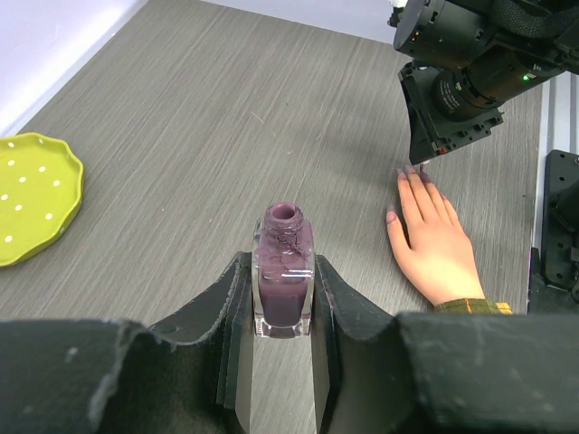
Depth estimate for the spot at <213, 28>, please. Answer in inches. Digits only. 24.4
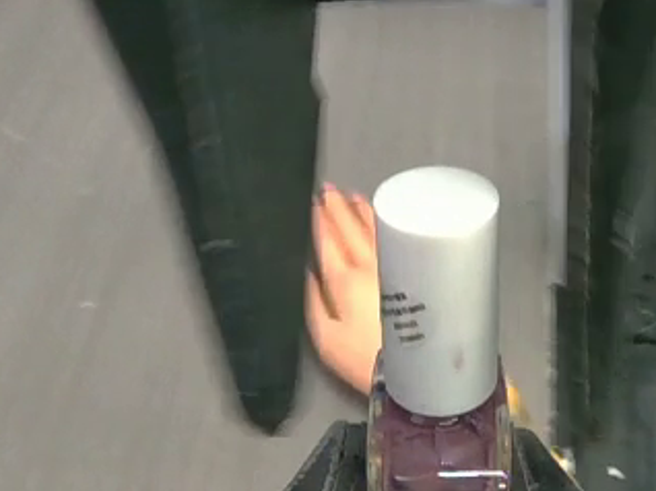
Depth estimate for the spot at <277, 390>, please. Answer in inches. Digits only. 4.0
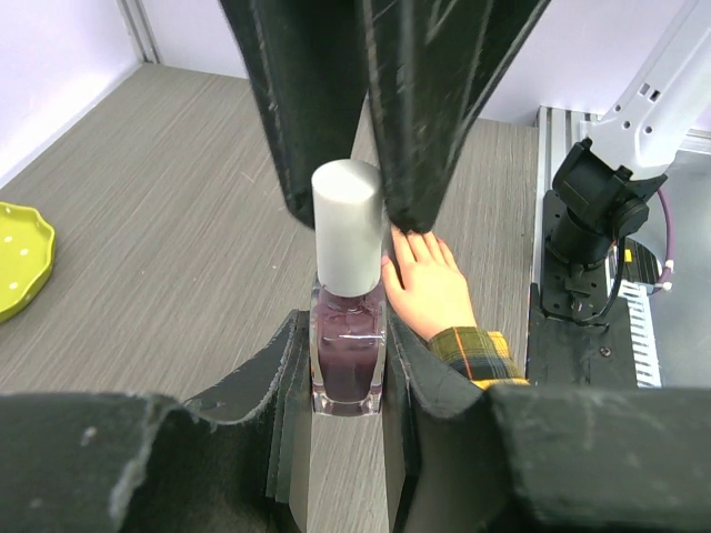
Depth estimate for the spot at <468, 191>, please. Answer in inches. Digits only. 23.1
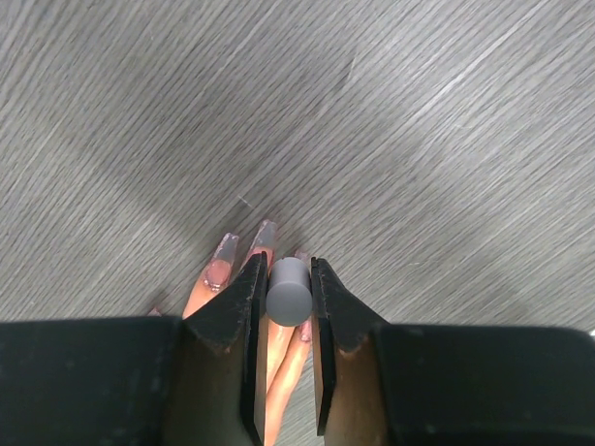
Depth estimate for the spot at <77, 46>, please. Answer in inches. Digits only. 5.7
